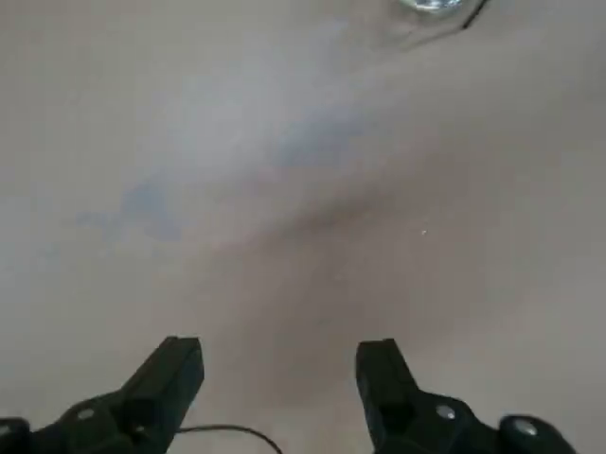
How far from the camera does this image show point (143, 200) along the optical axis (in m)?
0.426

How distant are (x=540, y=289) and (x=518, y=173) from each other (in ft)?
0.527

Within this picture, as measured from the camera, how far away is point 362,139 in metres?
0.417

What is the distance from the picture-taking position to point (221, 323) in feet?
1.544

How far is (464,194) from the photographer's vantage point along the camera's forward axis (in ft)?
1.437

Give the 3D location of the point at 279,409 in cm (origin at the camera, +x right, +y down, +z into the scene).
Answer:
(-3.6, 24.9, 50.9)

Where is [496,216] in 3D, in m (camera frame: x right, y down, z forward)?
(0.234, -0.018, 0.447)

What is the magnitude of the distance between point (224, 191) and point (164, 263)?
4.66 inches

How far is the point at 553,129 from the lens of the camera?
421 mm

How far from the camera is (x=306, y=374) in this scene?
49.6 cm

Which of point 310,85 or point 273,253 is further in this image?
point 273,253

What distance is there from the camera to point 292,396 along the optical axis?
19.86 inches

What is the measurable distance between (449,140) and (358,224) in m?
0.142

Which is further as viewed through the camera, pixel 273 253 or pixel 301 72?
pixel 273 253

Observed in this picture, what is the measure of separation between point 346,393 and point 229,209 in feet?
0.984

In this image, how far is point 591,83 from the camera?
40.9 centimetres

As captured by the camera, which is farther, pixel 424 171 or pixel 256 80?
pixel 424 171

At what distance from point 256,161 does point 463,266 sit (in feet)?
0.947

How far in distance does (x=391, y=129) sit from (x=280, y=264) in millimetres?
206

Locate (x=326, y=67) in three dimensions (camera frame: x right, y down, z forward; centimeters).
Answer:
(2.2, -17.7, 39.6)

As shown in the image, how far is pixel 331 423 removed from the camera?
0.519 metres
